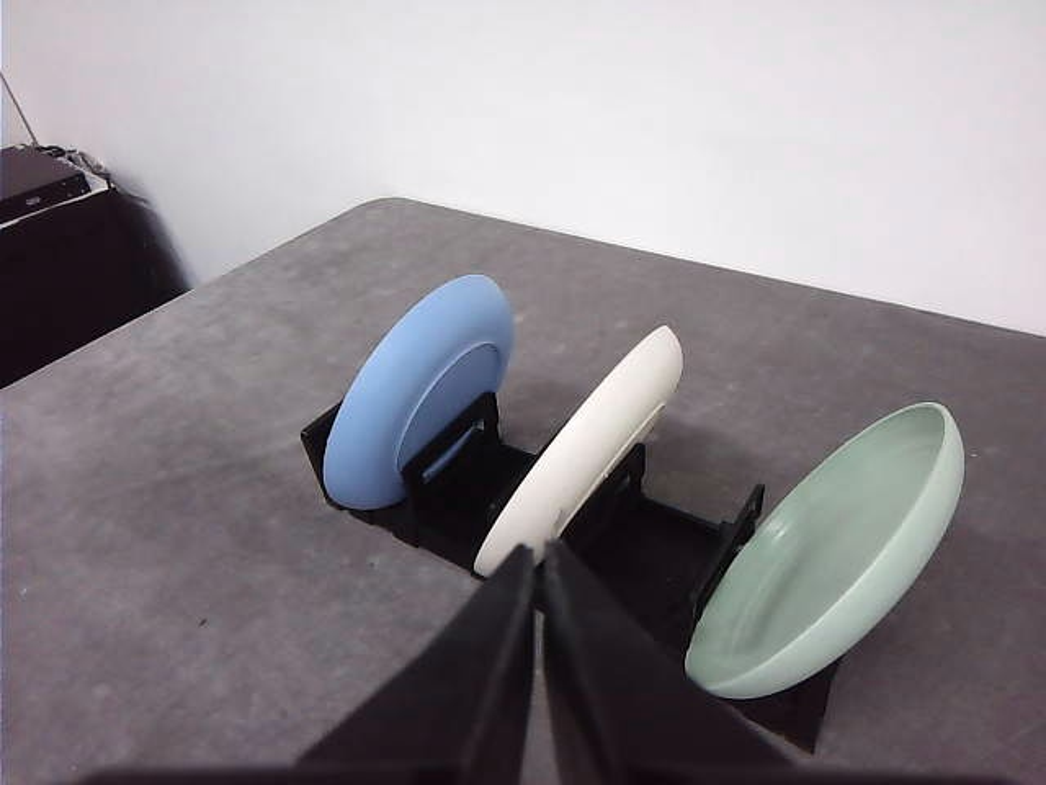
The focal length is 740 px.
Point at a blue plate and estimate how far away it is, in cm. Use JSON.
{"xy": [445, 352], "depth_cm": 49.1}
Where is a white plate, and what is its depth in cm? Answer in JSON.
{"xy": [623, 408], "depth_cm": 40.2}
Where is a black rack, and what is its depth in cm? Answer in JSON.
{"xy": [659, 556], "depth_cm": 52.6}
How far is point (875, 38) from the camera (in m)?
0.636
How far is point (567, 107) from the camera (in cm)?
86.1
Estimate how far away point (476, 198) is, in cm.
103.2
